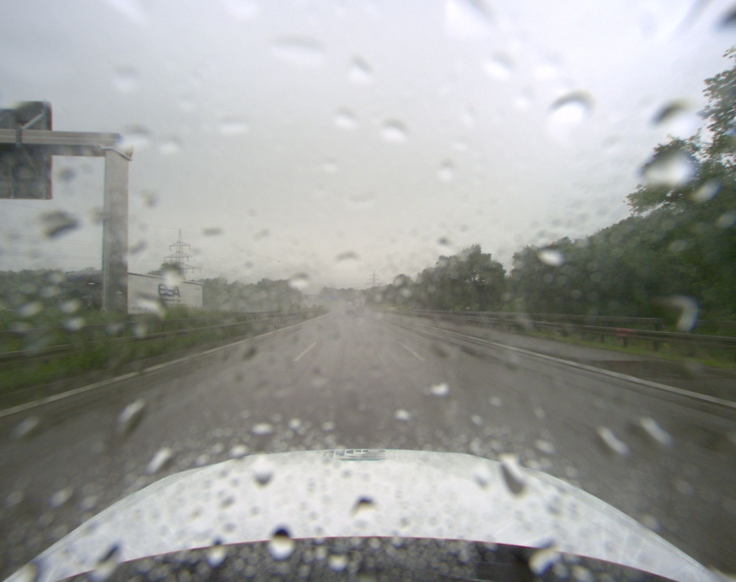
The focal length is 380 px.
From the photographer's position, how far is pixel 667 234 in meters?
24.7

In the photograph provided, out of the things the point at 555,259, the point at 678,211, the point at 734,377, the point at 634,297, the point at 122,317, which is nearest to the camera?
the point at 734,377

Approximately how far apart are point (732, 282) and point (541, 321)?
11185 mm

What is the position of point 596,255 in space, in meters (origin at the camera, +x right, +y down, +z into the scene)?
(34.94, -5.31, 60.79)

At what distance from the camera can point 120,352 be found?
32.7 ft

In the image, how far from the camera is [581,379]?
8.22 m

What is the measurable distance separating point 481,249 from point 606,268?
22288 mm

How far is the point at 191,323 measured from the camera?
15.7 meters

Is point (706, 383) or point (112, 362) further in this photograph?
point (112, 362)

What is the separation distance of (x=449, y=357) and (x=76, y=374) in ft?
32.2

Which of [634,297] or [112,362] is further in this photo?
[634,297]

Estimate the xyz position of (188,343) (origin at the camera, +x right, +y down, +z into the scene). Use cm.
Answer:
(-703, 203, 1443)

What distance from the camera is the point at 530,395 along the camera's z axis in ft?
21.9

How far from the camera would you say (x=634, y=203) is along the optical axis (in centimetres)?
2396

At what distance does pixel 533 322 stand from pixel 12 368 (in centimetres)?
2119

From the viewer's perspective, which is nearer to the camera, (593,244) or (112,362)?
(112,362)

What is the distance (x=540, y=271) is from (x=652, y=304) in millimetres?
30301

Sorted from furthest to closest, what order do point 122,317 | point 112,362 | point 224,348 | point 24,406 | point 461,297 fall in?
point 461,297, point 224,348, point 122,317, point 112,362, point 24,406

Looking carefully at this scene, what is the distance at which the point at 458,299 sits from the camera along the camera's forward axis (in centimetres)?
5149

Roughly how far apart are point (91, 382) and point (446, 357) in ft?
31.4

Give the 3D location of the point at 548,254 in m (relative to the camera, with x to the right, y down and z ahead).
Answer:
(27.77, -5.51, 60.96)

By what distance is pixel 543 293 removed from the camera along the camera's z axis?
61830 millimetres

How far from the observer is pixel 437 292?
209 feet
